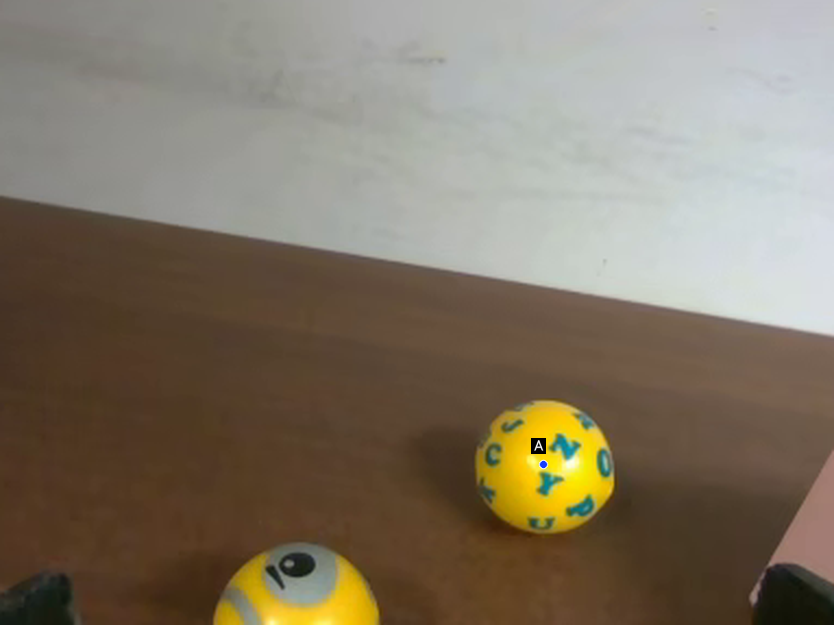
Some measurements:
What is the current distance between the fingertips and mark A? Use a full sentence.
Mark A is located 23.1 centimetres from the end effector's fingertips.
